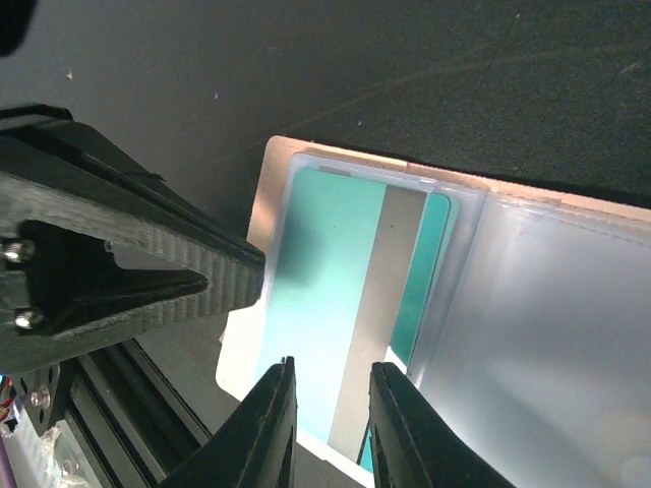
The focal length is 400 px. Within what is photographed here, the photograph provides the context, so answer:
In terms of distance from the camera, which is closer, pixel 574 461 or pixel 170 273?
pixel 574 461

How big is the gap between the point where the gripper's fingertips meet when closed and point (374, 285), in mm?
38

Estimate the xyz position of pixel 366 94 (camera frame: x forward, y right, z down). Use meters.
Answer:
(0.131, 0.015, -0.050)

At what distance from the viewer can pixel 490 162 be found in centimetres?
10.8

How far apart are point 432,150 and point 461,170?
0.011 metres

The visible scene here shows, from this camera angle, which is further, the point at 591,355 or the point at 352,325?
the point at 352,325

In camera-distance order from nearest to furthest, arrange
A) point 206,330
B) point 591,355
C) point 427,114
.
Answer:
1. point 591,355
2. point 427,114
3. point 206,330

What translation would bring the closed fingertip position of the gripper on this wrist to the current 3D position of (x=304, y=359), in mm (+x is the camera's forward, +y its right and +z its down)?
(45, -9, 7)

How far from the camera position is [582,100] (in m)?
0.095

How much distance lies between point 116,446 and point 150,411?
41 millimetres

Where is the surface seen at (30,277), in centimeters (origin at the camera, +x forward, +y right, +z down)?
(11.1, -8.2, 0.9)

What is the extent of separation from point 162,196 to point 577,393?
0.122m

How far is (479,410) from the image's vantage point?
0.106 meters

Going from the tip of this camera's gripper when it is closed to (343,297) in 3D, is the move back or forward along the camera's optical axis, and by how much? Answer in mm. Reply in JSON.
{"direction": "forward", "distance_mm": 35}

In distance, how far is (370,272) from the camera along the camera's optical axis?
0.407 ft

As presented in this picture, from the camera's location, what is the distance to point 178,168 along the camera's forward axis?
19.3 centimetres

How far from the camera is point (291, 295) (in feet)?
0.472

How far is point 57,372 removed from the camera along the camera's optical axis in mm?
253

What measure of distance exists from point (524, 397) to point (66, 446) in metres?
0.289

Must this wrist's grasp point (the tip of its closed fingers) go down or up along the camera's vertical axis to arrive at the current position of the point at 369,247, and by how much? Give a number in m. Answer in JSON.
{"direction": "up", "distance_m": 0.033}

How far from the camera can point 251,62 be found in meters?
0.162

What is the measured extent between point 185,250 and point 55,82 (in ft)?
0.831

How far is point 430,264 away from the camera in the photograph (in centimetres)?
11.4

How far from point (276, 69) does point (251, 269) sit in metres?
0.083

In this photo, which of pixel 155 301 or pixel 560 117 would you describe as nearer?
pixel 560 117

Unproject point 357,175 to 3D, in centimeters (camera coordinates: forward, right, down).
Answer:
(12.6, 1.1, -2.2)

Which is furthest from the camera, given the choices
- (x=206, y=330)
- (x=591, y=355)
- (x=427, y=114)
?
(x=206, y=330)
